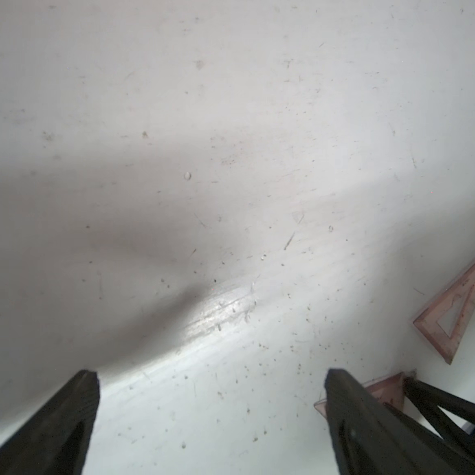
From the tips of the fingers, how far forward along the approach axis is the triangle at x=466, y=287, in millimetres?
122 millimetres more.
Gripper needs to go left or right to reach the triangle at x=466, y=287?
Easy: right.
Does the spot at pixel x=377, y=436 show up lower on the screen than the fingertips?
Yes.
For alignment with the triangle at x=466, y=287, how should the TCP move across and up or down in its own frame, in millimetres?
You'd move 215 millimetres to the right and 60 millimetres down.
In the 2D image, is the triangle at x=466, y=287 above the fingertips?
Yes.
